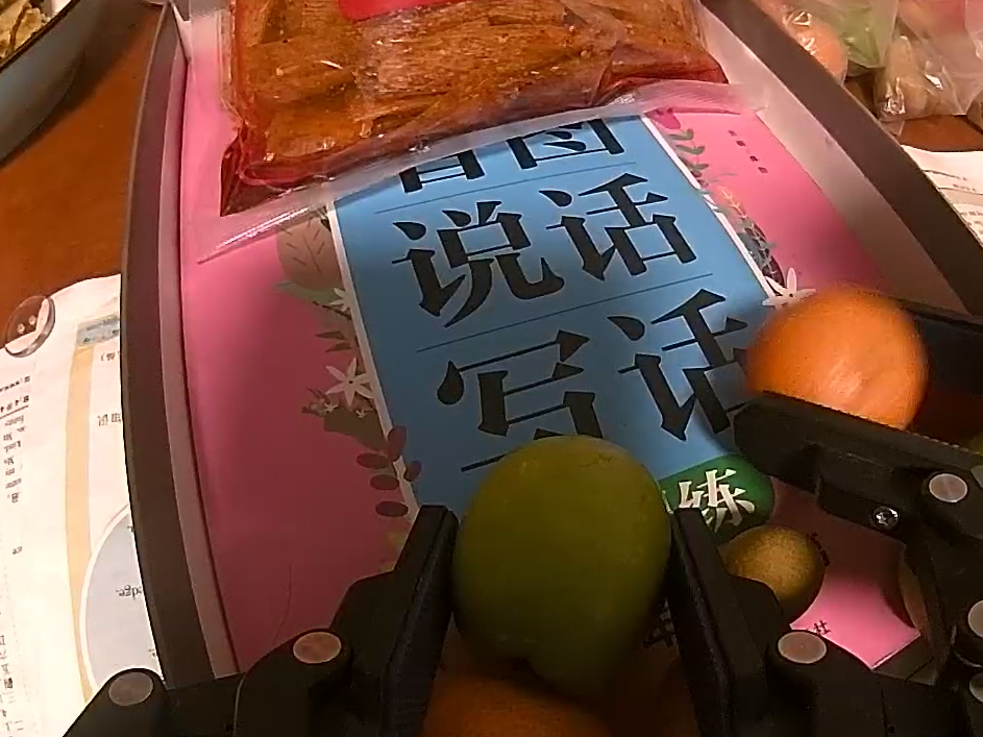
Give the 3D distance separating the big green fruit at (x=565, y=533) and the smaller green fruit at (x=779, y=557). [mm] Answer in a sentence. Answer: The distance separating the big green fruit at (x=565, y=533) and the smaller green fruit at (x=779, y=557) is roughly 51 millimetres.
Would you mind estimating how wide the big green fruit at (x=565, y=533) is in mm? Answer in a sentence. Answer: For the big green fruit at (x=565, y=533), the width is 35 millimetres.
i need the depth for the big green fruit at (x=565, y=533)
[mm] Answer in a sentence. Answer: The estimated depth of the big green fruit at (x=565, y=533) from the camera is 98 millimetres.
